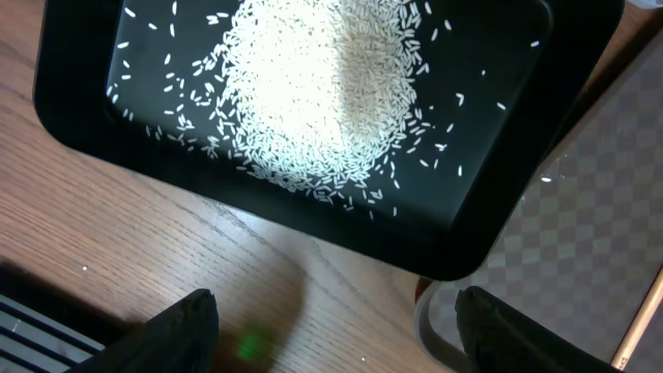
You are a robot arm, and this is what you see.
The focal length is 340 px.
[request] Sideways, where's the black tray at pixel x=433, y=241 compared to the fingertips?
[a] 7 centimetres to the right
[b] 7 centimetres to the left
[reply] [a] 7 centimetres to the right
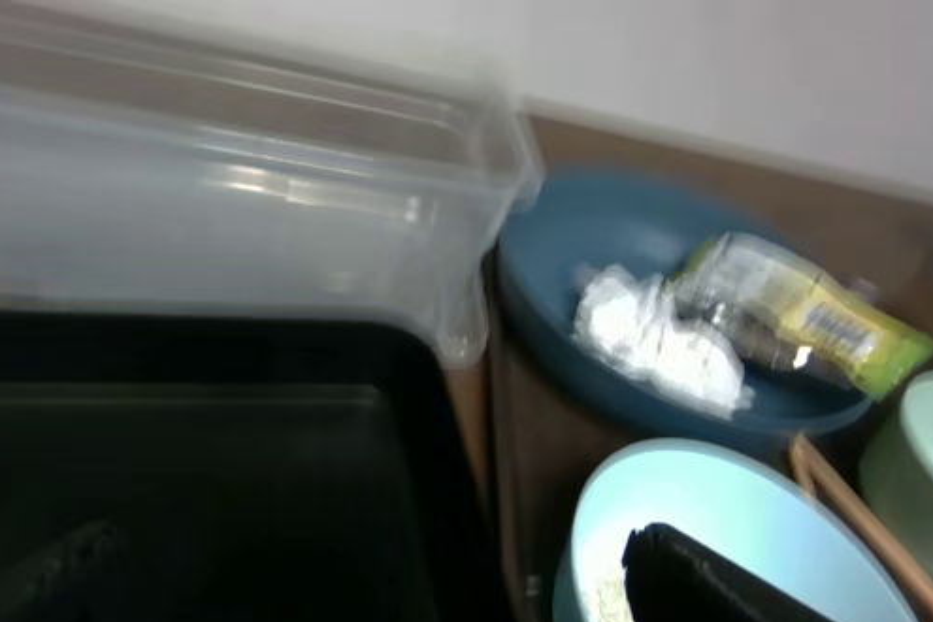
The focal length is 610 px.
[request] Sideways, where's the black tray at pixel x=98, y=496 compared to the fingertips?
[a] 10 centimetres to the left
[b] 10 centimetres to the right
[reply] [a] 10 centimetres to the left
